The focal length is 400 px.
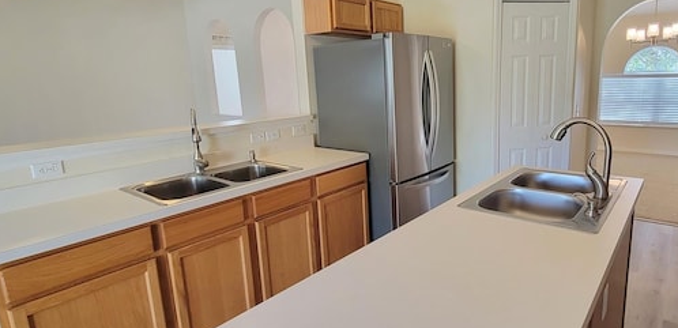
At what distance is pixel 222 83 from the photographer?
21.8 ft

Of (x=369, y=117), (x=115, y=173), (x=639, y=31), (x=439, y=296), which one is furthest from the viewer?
(x=639, y=31)

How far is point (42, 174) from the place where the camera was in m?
1.95

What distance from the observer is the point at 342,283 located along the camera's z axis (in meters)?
1.05

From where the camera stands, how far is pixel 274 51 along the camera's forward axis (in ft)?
19.0

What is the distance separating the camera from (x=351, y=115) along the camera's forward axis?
116 inches

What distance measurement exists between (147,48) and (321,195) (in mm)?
4663

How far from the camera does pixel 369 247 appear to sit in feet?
4.19

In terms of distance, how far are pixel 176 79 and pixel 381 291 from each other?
603cm

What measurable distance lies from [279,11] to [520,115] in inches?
129

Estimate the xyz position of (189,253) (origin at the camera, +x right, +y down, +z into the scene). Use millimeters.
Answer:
(-684, 414, 1920)

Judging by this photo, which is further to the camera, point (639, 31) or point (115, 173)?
point (639, 31)

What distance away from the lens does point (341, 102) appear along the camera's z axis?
118 inches

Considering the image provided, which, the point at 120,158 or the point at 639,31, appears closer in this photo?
the point at 120,158

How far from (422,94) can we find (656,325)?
6.62 ft

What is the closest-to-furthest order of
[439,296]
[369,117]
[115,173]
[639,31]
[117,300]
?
[439,296] < [117,300] < [115,173] < [369,117] < [639,31]

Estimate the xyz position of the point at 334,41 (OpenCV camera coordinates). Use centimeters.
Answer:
(-3, -100, 325)

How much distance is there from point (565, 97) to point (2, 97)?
6.08 metres

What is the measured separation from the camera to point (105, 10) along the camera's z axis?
5529 millimetres

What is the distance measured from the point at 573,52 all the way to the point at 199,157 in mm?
3013

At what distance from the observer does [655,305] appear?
7.77 ft

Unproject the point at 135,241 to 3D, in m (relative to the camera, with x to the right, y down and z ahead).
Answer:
(-0.84, 0.32, 1.74)

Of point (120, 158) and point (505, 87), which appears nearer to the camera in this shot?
point (120, 158)
